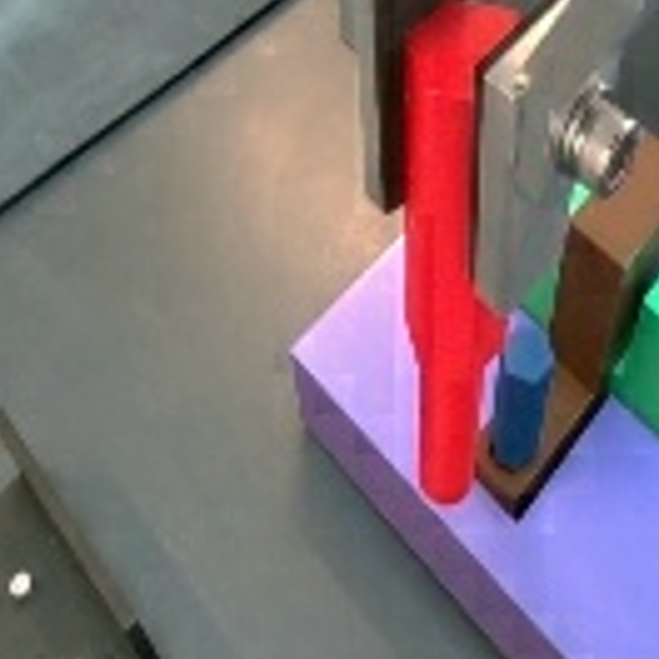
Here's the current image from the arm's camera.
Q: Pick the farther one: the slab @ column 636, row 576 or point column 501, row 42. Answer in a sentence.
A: Of the two, the slab @ column 636, row 576 and point column 501, row 42, the farther is the slab @ column 636, row 576.
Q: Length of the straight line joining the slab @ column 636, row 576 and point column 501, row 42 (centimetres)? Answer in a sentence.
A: In the real scene, the slab @ column 636, row 576 and point column 501, row 42 are separated by 25.8 centimetres, point to point.
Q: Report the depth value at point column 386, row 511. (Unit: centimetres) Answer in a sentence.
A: Measured from the camera, point column 386, row 511 is 40.3 centimetres away.
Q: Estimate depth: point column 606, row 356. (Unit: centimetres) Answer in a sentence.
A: The range from the camera to point column 606, row 356 is 34.9 centimetres.
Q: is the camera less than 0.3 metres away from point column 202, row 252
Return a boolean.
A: false
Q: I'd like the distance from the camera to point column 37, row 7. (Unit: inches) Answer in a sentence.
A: Relative to the camera, point column 37, row 7 sits at a depth of 21.6 inches.
